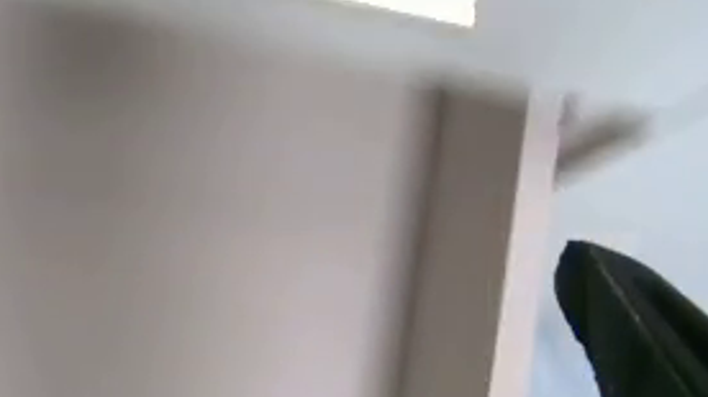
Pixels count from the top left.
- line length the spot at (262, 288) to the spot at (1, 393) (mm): 168
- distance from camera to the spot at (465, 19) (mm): 288
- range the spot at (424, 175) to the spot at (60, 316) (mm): 236
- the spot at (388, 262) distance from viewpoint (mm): 520
